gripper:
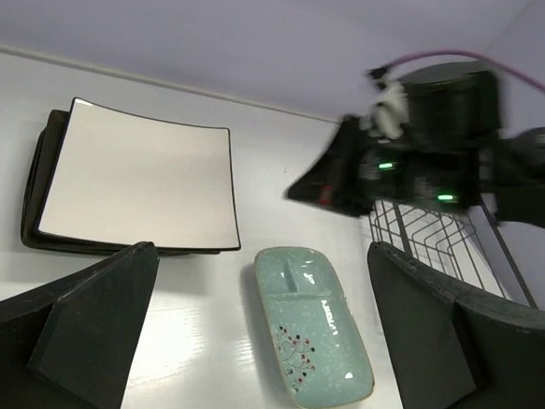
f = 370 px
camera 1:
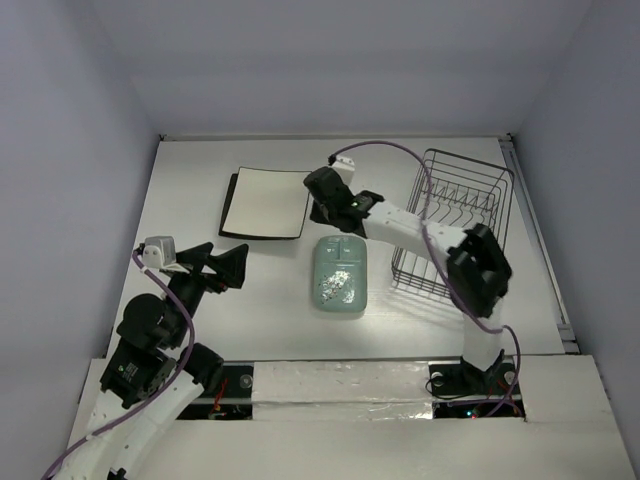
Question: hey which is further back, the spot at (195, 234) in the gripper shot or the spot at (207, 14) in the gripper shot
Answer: the spot at (207, 14) in the gripper shot

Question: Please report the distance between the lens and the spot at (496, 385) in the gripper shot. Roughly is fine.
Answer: 7 cm

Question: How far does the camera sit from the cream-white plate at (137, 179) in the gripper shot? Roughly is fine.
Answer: 45 cm

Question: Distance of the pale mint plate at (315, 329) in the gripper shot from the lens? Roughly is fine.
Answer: 48 cm

